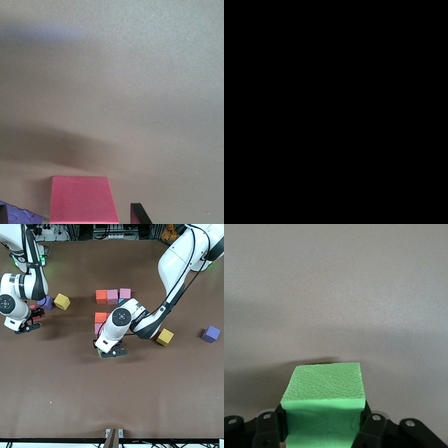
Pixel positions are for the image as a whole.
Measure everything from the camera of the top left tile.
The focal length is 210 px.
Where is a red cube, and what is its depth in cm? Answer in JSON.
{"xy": [83, 212], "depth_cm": 18.0}
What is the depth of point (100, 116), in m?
0.19
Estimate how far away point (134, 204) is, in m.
0.14
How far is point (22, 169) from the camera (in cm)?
21.7
